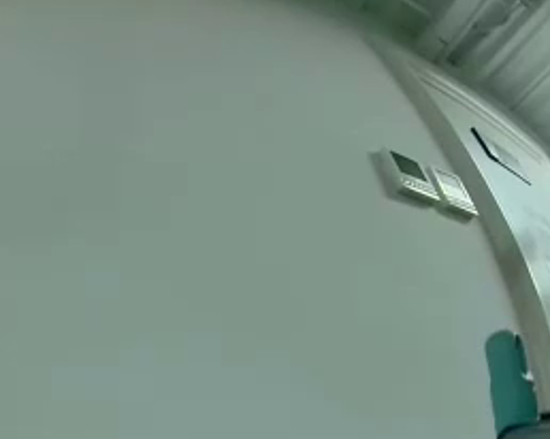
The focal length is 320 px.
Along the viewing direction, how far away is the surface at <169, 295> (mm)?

240

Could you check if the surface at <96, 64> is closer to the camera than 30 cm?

no

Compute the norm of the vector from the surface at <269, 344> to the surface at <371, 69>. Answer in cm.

80.8

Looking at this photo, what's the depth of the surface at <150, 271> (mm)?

246

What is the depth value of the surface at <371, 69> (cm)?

85.2

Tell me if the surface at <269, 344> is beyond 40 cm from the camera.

no

